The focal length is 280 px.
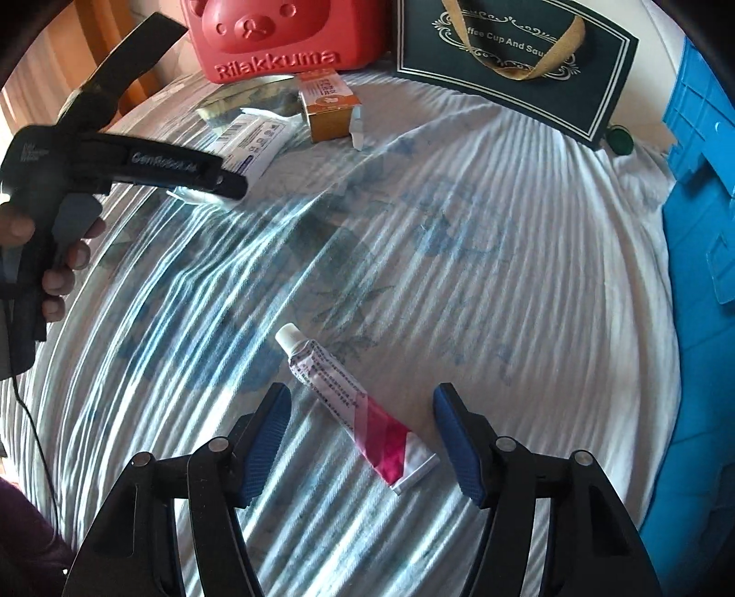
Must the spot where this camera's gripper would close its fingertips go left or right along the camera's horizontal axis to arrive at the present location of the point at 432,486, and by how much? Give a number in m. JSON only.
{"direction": "right", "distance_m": 0.030}

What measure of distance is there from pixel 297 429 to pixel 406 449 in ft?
0.158

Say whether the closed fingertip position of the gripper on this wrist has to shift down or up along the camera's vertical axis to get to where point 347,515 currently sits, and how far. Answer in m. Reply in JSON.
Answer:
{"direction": "down", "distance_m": 0.050}

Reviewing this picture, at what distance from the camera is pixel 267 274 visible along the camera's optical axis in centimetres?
15.1

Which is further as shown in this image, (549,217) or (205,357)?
(549,217)

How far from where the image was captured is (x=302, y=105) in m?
0.203

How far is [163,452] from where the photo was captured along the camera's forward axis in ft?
0.365

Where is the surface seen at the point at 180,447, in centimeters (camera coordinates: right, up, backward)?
(-9.3, -6.9, -11.3)

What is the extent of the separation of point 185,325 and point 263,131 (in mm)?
164

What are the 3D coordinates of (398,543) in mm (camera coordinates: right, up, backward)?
(17, -100, -93)

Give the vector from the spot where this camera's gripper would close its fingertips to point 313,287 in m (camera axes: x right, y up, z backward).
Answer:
(-0.026, 0.050, -0.016)

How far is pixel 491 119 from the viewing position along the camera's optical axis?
0.220 meters

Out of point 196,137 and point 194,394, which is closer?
point 194,394

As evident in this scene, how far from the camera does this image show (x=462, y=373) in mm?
124

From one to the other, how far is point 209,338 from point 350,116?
0.638ft

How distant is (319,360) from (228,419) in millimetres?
54

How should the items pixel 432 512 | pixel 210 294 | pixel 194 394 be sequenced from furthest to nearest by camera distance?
pixel 210 294
pixel 194 394
pixel 432 512

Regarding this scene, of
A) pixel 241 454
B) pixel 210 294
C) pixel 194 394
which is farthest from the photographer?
pixel 210 294

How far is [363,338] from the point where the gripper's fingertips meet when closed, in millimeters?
25

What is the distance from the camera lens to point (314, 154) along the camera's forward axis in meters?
0.198

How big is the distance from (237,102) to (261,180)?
11.3 centimetres

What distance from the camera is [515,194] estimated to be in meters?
0.172

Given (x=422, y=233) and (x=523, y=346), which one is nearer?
(x=523, y=346)

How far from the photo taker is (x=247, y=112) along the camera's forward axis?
0.647 ft

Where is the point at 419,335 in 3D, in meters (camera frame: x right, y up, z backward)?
(0.028, -0.011, -0.133)

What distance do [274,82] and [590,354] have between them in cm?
33.1

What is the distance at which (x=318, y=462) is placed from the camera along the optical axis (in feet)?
0.363
